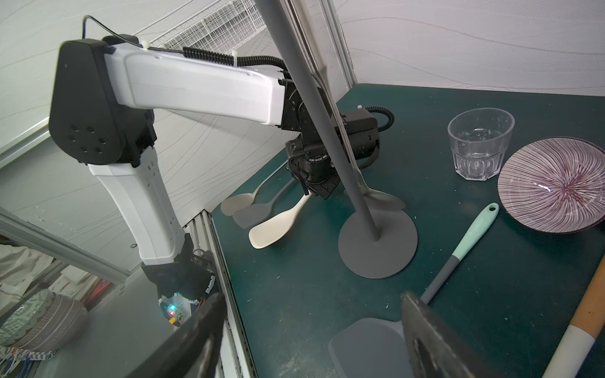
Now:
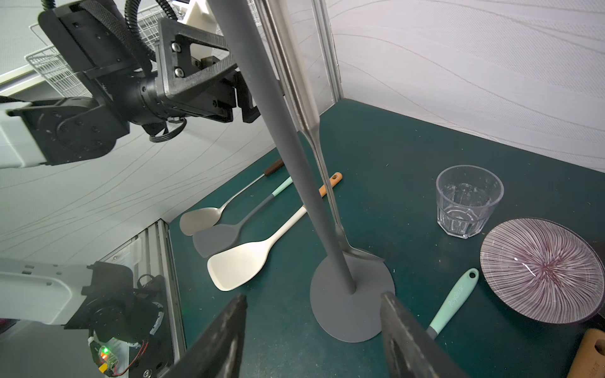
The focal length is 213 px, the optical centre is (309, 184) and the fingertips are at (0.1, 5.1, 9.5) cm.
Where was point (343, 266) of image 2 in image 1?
[368, 219]
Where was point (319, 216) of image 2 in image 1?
[336, 154]
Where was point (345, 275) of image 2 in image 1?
[370, 226]
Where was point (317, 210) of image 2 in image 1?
[333, 147]
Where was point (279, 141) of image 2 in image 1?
[296, 77]
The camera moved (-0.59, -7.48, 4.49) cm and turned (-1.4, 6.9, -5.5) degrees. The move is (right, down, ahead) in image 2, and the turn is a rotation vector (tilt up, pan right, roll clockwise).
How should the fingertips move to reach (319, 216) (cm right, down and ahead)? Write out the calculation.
Match in image 1: (336, 154)
Lens distortion: small
Corrected for the turn = (336, 154) rotated by (1.4, -6.9, 5.5) degrees = (313, 150)
Parallax in y = 150 - 216 = -66 px
Pixels from centre = 150 - 184 = -34 px
Depth = (focal length * move down - pixels from centre * move ahead) / parallax = (213 * (-7.48) - (-34) * 4.49) / (-66) = (-1593.24 - (-152.66)) / (-66) = -1440.58 / (-66) = 21.8 cm
Right of the camera ≈ 1.0 cm
Down from the camera ≈ 3.0 cm
Offset = (right, down, depth) - fingertips = (1.0, 3.0, 21.8) - (0.1, 5.1, 9.5) = (0.9, -2.1, 12.3) cm
Is that point where the fingertips would close? no
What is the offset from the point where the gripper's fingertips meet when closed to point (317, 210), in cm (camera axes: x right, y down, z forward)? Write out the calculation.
Match in image 1: (333, 147)
Lens distortion: small
Corrected for the turn = (333, 147) rotated by (1.4, -6.9, 5.5) degrees = (311, 143)
Parallax in y = 143 - 210 = -67 px
Pixels from centre = 143 - 184 = -41 px
Depth = (focal length * move down - pixels from centre * move ahead) / parallax = (213 * (-7.48) - (-41) * 4.49) / (-67) = (-1593.24 - (-184.09)) / (-67) = -1409.15 / (-67) = 21.0 cm
Right of the camera ≈ 0.7 cm
Down from the camera ≈ 2.4 cm
Offset = (right, down, depth) - fingertips = (0.7, 2.4, 21.0) - (0.1, 5.1, 9.5) = (0.6, -2.7, 11.5) cm
Is that point where the fingertips would close? no
